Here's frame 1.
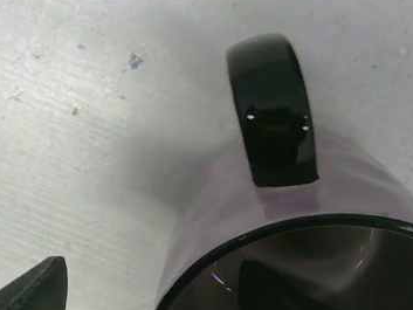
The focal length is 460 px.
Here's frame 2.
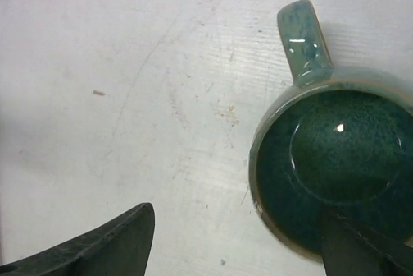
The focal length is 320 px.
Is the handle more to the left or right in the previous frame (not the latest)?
right
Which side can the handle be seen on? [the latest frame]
right
